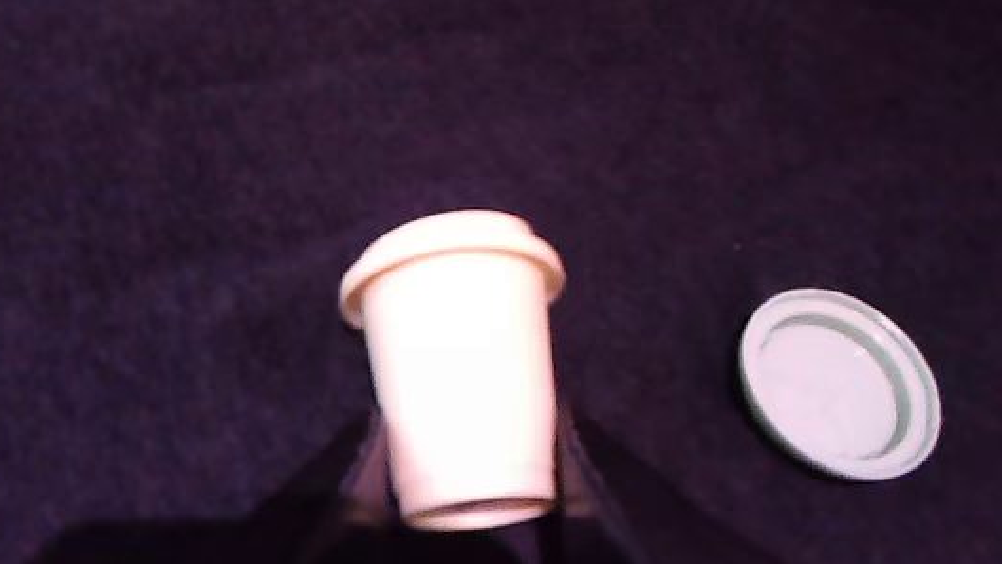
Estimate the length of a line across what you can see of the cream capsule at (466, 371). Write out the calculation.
Physical span ≈ 2.6 cm
Opposite edges: (371, 371), (553, 371)
Apparent span = 553 − 371 = 182 px
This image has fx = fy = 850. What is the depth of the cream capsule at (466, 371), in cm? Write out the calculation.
Distance = focal length × physical span ÷ apparent span = 850 × 2.6 ÷ 182 = 12.1 cm
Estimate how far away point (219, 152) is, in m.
0.171
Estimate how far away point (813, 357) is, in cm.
16.5
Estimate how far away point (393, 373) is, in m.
0.121
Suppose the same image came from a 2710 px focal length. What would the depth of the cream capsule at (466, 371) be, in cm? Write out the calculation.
Distance = focal length × physical span ÷ apparent span = 2710 × 2.6 ÷ 182 = 38.7 cm
